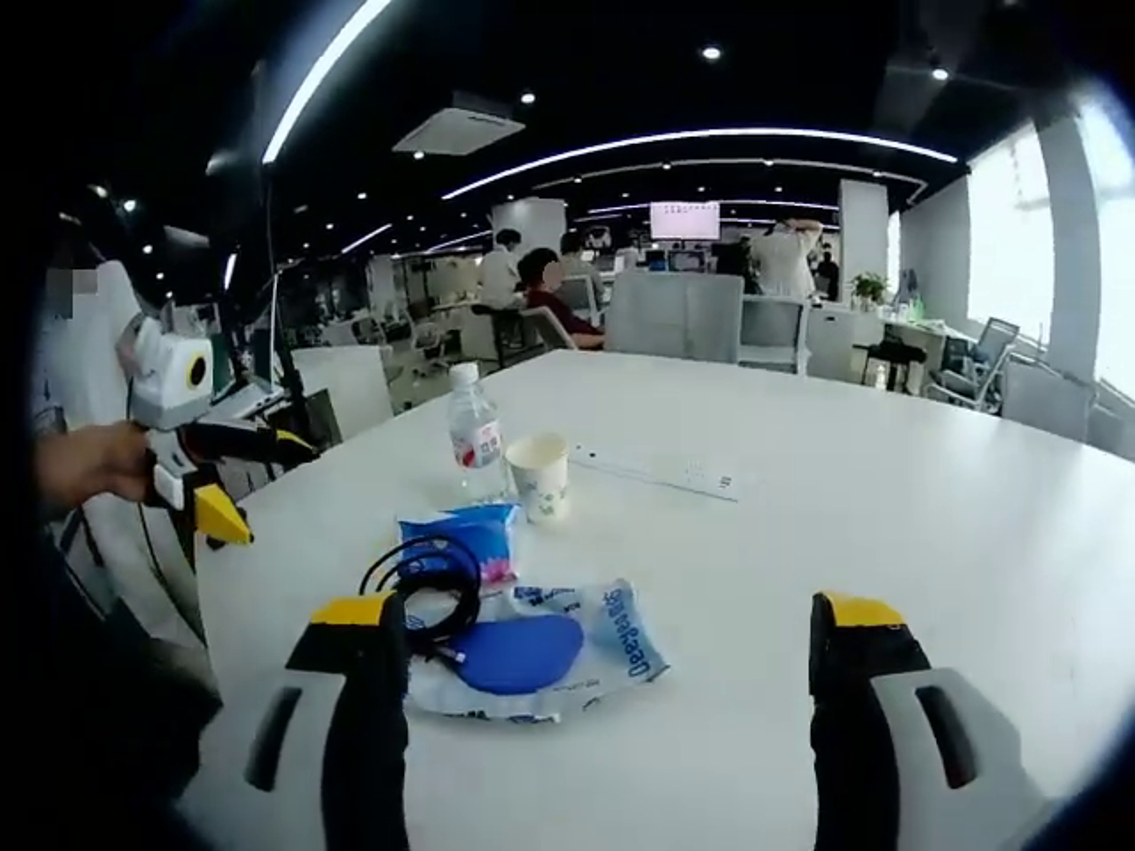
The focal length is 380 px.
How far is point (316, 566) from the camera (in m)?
0.35
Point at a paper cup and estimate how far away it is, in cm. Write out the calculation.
Pixel: (538, 460)
Edges: (535, 435), (538, 523)
Apparent span = √((538 − 535)² + (523 − 435)²) = 88 px
Actual span ≈ 10.6 cm
Depth = focal length × actual span ÷ apparent span = 380 × 10.6 ÷ 88 = 45.8 cm
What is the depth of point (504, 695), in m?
0.23
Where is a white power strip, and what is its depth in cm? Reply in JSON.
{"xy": [683, 474], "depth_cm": 51.6}
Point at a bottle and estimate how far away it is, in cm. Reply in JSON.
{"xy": [474, 426], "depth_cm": 41.9}
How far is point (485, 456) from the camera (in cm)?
43.4
